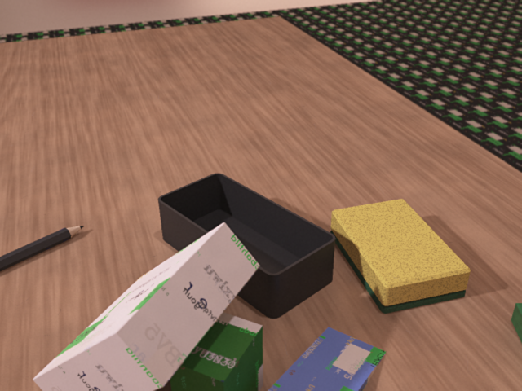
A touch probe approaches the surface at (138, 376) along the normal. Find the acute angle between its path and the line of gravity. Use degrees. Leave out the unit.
90
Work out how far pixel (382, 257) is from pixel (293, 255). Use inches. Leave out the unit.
2.9
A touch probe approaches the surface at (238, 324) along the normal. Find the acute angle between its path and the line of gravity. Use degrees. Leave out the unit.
0
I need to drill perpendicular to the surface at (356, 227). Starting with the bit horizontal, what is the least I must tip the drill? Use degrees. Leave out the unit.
90
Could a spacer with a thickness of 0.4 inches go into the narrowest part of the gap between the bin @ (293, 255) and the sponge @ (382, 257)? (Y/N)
Y.
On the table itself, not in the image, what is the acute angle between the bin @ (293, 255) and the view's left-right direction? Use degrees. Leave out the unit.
47
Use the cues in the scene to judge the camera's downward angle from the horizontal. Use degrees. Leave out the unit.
31
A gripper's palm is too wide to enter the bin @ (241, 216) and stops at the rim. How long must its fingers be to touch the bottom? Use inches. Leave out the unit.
1.4
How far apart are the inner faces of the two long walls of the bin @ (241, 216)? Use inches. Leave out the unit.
2.4
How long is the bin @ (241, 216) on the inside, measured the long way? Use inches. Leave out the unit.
5.3
